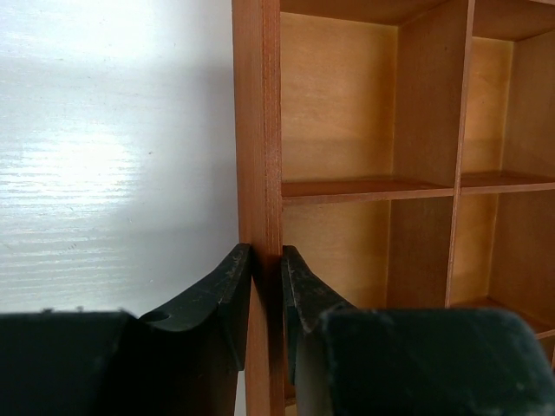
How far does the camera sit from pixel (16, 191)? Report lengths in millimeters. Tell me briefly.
In camera coordinates, pixel (16, 191) has a depth of 135 mm.

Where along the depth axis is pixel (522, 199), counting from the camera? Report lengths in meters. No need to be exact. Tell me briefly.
Pixel (522, 199) appears at a camera distance of 0.20 m.

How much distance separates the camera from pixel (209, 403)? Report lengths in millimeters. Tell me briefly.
Pixel (209, 403) is at a depth of 74 mm.

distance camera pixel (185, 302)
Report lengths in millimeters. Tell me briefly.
Pixel (185, 302) has a depth from the camera of 84 mm.

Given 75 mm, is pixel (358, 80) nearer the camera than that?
nope

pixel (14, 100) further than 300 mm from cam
nope

